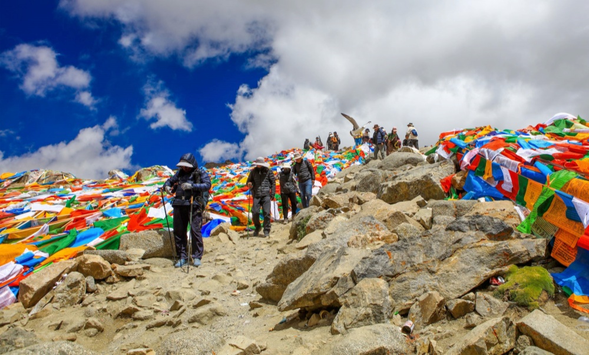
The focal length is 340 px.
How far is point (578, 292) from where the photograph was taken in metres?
3.17

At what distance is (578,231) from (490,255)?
105 centimetres

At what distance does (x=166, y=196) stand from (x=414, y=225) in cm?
1094

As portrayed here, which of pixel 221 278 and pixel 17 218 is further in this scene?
pixel 17 218

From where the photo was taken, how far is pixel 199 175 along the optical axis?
7.36 metres

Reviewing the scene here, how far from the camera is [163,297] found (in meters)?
5.45

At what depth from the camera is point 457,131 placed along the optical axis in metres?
12.2

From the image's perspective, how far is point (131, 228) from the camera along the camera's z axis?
30.4 ft

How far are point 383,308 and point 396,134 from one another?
56.5 feet

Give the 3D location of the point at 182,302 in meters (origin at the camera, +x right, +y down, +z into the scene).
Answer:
(-1.65, 1.85, 5.02)

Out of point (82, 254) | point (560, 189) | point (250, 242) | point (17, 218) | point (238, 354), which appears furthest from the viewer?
point (17, 218)

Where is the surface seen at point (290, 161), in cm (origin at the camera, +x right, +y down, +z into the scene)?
(-32, -116, 2478)

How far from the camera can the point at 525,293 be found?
10.4 ft

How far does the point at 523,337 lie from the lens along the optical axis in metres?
2.60

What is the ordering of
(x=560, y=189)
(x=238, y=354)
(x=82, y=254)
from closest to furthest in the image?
(x=238, y=354) → (x=560, y=189) → (x=82, y=254)

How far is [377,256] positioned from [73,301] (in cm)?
486

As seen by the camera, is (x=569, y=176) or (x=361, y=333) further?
(x=569, y=176)

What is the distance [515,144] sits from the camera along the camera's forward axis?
7711 mm

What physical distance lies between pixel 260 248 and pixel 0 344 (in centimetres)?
506

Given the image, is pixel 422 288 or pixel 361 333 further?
pixel 422 288

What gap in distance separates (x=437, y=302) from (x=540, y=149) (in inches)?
220

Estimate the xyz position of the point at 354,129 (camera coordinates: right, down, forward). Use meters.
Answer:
(5.89, -4.65, 33.25)

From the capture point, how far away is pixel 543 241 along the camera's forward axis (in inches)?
150
